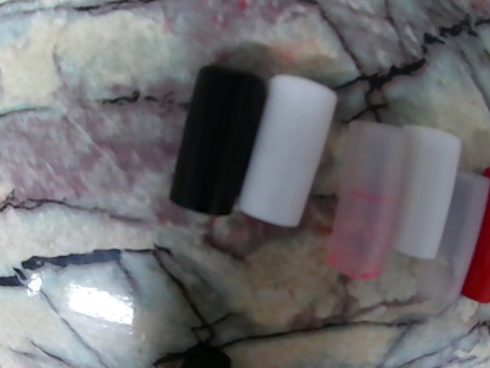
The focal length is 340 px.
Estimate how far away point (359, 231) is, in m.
0.075
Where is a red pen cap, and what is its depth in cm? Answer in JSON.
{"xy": [484, 280], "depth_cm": 7.0}
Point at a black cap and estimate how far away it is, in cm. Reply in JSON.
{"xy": [227, 103], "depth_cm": 6.8}
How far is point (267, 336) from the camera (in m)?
0.093
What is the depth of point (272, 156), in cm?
6.9
